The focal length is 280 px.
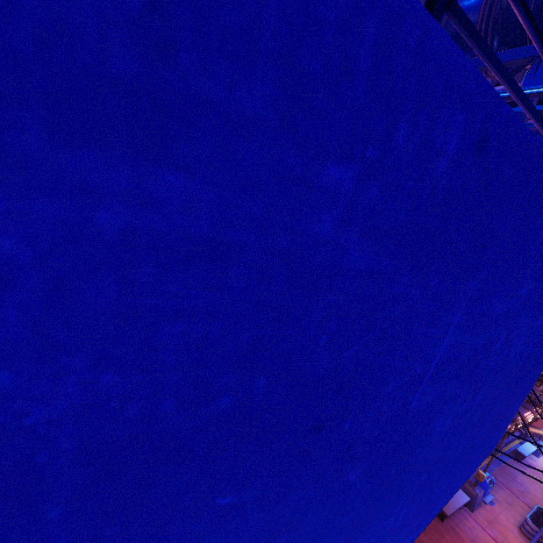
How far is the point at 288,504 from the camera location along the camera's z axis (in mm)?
1387

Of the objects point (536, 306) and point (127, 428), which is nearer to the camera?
point (127, 428)

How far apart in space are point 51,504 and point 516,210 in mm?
2170

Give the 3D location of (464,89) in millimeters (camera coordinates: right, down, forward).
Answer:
(643, -608, 939)

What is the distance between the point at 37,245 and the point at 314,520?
195 cm

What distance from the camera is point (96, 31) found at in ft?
1.52

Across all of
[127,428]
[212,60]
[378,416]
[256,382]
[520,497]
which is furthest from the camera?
[520,497]

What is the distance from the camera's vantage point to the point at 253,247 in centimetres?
76

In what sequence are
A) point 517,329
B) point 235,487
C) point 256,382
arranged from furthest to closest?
point 517,329
point 235,487
point 256,382

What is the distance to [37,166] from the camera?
489mm

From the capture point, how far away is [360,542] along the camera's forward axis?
219cm

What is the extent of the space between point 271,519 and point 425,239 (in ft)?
4.87

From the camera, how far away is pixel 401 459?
6.39ft

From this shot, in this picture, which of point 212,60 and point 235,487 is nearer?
point 212,60

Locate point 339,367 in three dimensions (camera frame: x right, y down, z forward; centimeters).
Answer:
(29, 40, 117)

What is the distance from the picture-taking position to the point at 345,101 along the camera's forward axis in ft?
2.42

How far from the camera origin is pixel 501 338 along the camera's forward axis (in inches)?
80.8

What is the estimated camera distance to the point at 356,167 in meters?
0.84

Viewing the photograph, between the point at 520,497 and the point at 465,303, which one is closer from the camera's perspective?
the point at 465,303

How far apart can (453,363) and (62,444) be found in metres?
2.00

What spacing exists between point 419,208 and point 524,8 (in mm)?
1261

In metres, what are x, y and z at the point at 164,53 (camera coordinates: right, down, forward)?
(-0.20, -0.40, 0.52)

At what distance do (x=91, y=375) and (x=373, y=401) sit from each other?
4.21ft
